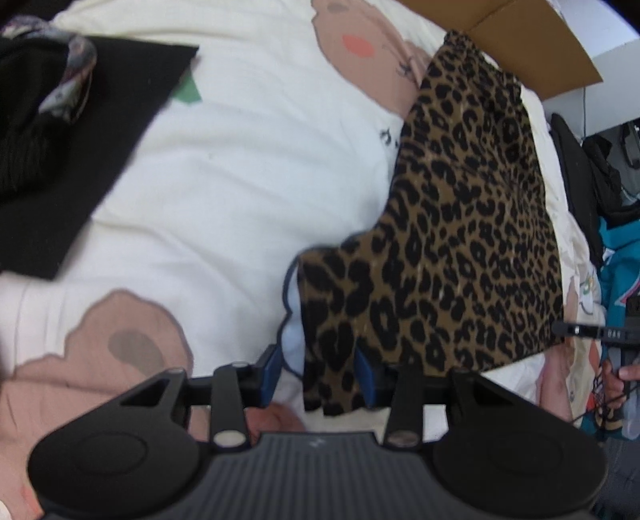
The nearer to the camera, of the cream printed duvet @ <224, 168> and the leopard-print garment @ <460, 224>, is the cream printed duvet.
From the camera's viewpoint, the farther of the flat black cloth @ <80, 160> and the point at <397, 430> is the flat black cloth @ <80, 160>.
The point at <254, 267> lies at roughly 0.152 m from the camera.
The point at <216, 296> sits 0.141 m from the camera.
In this image, the depth of the point at <248, 149> is roughly 0.157 m.
